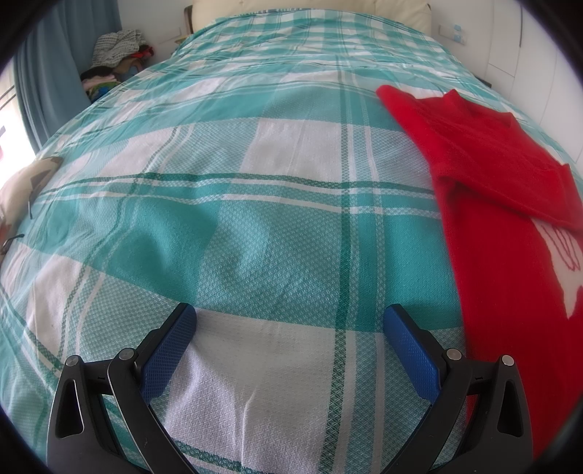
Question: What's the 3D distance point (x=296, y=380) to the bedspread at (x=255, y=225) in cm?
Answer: About 8.5 cm

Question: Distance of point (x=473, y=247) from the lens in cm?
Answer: About 10.0 cm

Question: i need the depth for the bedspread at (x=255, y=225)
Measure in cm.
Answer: About 12.8 cm

